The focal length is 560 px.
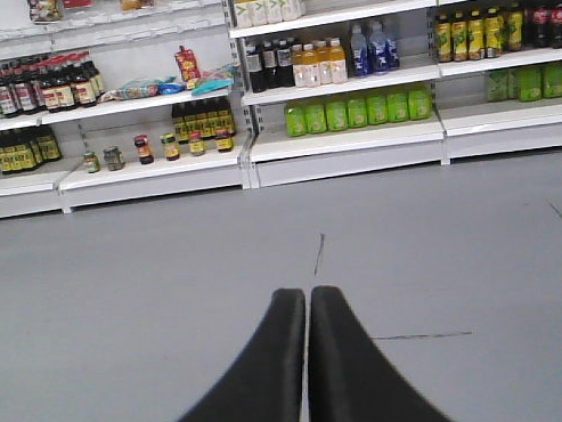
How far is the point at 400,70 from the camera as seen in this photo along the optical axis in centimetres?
249.6

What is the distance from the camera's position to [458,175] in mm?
2360

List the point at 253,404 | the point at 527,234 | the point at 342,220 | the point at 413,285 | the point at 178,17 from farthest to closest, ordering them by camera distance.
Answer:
the point at 178,17 → the point at 342,220 → the point at 527,234 → the point at 413,285 → the point at 253,404

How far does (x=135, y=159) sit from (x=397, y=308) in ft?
5.587

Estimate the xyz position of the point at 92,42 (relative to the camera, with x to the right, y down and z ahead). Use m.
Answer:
(-0.896, -0.805, 2.716)

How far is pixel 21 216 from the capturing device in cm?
280.8

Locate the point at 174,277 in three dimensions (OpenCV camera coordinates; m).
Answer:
(-0.374, 0.235, 2.022)

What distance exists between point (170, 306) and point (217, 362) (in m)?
0.372

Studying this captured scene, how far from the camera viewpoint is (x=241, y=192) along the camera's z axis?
257.5cm

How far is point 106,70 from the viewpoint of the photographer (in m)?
2.764

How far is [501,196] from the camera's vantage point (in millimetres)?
2127

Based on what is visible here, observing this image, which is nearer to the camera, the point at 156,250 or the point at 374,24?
the point at 156,250

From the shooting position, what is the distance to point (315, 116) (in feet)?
8.563

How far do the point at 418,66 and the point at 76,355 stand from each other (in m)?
1.792

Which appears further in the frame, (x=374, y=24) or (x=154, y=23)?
(x=154, y=23)

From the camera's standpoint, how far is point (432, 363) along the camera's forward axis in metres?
1.401

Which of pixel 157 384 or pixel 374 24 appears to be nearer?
pixel 157 384

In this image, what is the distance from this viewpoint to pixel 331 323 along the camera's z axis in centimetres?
9.9

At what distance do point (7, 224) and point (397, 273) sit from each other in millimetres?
1944

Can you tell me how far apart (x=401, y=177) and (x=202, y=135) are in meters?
0.963

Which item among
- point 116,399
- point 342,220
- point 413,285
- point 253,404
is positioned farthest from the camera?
point 342,220

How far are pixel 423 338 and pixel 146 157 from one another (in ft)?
5.677

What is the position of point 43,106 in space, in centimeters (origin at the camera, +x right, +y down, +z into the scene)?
(-107.4, -47.6, 260.5)
